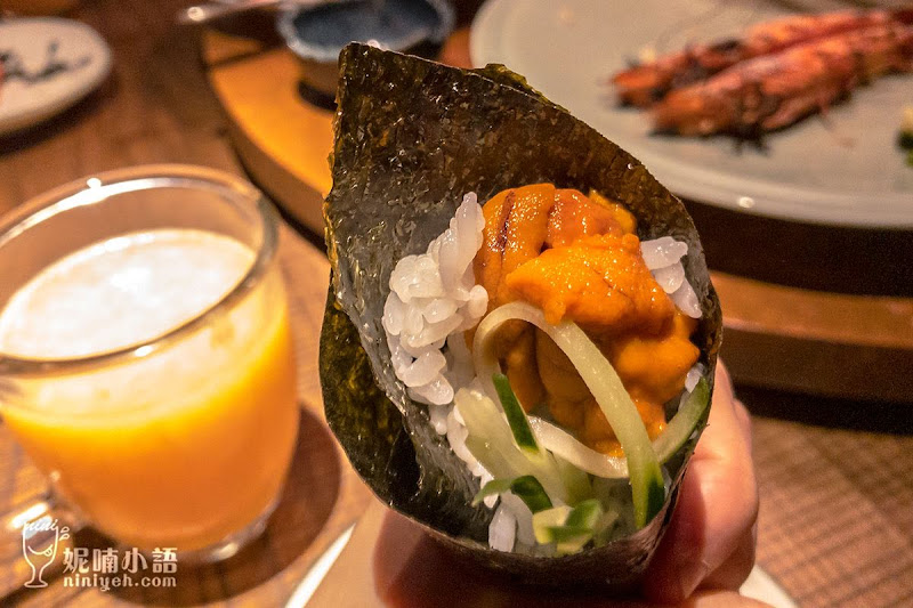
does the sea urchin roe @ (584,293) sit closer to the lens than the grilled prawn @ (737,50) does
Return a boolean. true
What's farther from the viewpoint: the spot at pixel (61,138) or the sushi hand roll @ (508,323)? the spot at pixel (61,138)
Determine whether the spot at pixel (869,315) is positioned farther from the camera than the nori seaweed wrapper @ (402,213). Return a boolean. true
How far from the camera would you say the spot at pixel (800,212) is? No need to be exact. 30 centimeters
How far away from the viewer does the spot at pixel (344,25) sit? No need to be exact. 45 centimeters
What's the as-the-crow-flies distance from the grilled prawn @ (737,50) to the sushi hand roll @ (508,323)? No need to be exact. 31 centimeters
